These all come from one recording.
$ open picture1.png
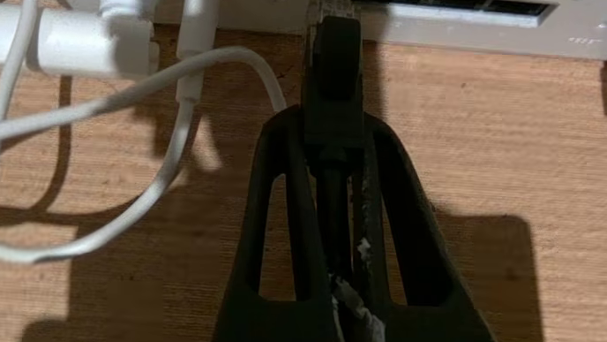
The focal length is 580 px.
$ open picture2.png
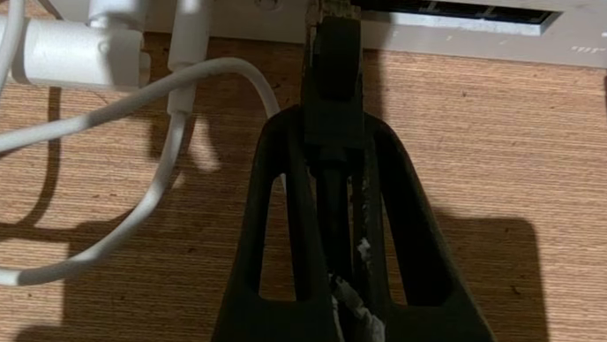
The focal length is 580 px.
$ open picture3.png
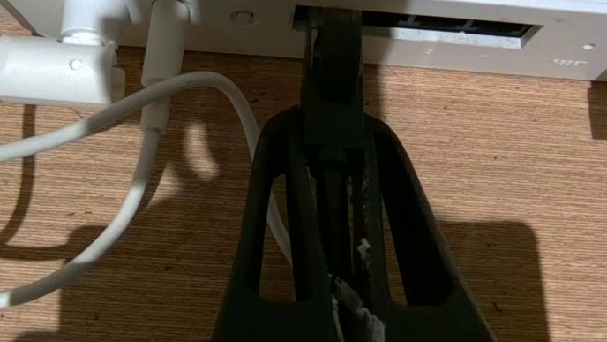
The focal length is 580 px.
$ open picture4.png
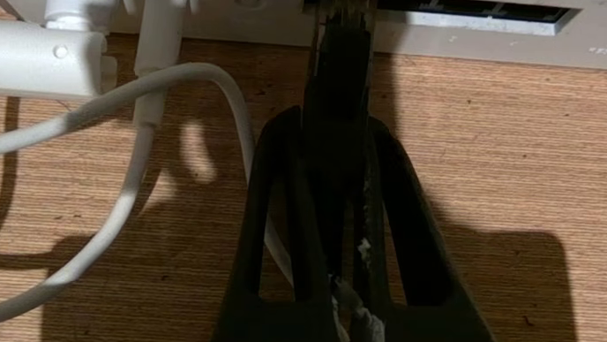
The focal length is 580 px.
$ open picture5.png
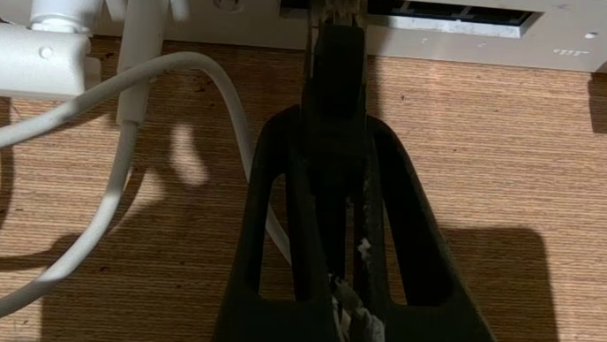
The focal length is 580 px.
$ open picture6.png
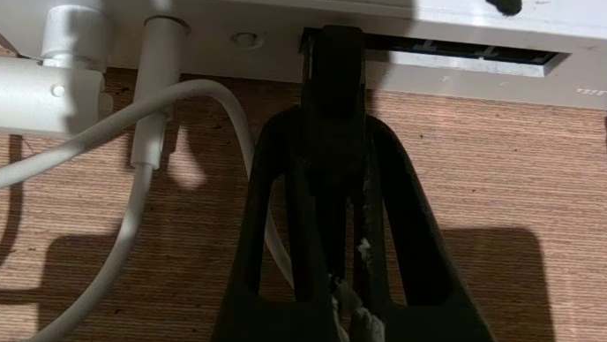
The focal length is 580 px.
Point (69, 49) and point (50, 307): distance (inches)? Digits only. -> 2.1
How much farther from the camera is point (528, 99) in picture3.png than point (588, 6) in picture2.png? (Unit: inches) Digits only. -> 1.2
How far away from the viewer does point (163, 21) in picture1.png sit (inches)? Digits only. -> 5.7
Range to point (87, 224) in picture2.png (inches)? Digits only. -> 5.2
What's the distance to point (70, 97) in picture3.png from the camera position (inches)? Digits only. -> 4.6
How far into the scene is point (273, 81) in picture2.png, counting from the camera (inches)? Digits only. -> 5.7
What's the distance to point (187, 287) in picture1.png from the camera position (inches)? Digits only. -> 5.3
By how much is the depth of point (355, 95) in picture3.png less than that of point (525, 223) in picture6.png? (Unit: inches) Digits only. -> 1.0
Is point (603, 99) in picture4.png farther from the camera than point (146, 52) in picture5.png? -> yes
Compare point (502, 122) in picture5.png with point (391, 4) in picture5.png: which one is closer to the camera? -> point (391, 4) in picture5.png
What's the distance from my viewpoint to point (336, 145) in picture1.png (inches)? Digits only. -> 4.1
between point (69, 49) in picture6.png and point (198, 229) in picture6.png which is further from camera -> point (198, 229) in picture6.png
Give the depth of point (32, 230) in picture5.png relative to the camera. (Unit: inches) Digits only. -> 4.8
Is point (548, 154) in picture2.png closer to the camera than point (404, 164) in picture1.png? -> no
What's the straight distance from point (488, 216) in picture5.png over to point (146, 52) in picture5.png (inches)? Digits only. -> 3.3
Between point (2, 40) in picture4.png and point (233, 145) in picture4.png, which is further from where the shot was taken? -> point (233, 145) in picture4.png
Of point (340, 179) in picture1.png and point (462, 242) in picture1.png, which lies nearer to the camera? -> point (340, 179) in picture1.png
